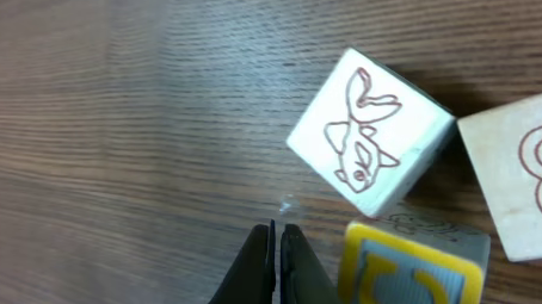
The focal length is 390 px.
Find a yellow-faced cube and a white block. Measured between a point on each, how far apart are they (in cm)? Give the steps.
Yellow-faced cube: at (414, 260), depth: about 8.3 cm
White block: at (369, 136), depth: about 9.0 cm
Offset in the image plane: about 2.7 cm
Depth offset = 9.0 - 8.3 = 0.7 cm
Distance = sqrt(offset in the image plane^2 + depth offset^2) = sqrt(2.7^2 + 0.7^2) = 2.8 cm
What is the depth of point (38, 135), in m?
0.217
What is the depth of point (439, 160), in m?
0.109
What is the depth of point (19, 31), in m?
0.237
